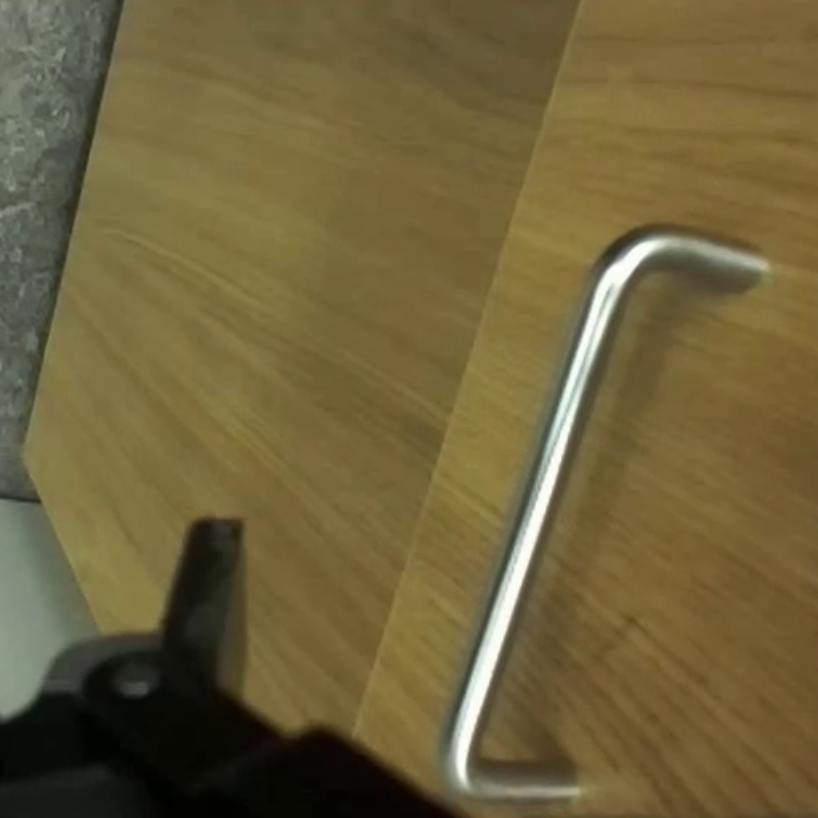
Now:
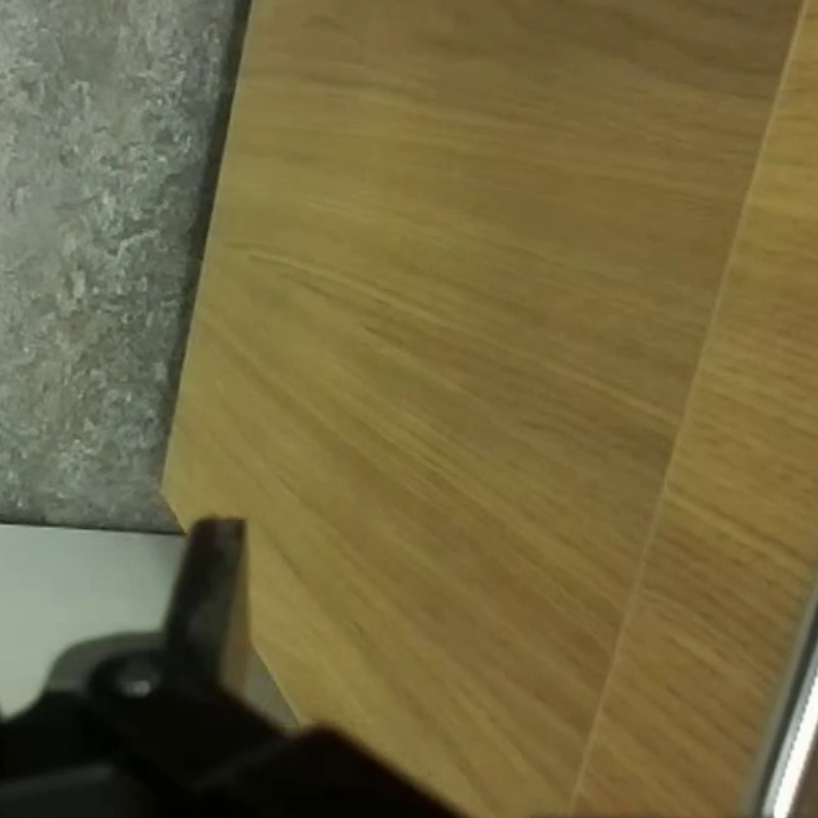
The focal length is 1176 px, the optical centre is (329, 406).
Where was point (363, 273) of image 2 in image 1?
[201, 256]
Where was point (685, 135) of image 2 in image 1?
[453, 147]
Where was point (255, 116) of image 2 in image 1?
[123, 96]
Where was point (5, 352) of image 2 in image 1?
out of view
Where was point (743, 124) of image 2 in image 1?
[495, 140]
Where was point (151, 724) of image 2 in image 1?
on the gripper
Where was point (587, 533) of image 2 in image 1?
[359, 506]
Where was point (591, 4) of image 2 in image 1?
[392, 18]
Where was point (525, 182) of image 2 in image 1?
[332, 179]
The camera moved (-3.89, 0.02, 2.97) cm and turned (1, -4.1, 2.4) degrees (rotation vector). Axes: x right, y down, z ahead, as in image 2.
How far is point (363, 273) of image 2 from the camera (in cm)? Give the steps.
Same point in image 1: (201, 256)
Lens distortion: small
Corrected for the turn = (201, 256) rotated by (-1, 4.1, -2.4) degrees = (280, 281)
Disparity in x = 280 - 363 = -83 px
Pixels from centre = 280 - 329 = -49 px
Depth = (focal length * move right - pixels from centre * move ahead) / disparity = (1176 * (-3.89) - (-49) * 2.97) / (-83) = (-4574.64 - (-145.53)) / (-83) = -4429.11 / (-83) = 53.4 cm
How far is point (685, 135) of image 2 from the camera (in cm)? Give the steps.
Same point in image 1: (453, 147)
Lens distortion: small
Corrected for the turn = (453, 147) rotated by (-1, 4.1, -2.4) degrees = (528, 159)
Disparity in x = 528 - 685 = -157 px
Pixels from centre = 528 - 329 = 199 px
Depth = (focal length * move right - pixels from centre * move ahead) / disparity = (1176 * (-3.89) - 199 * 2.97) / (-157) = (-4574.64 - 591.03) / (-157) = -5165.67 / (-157) = 32.9 cm
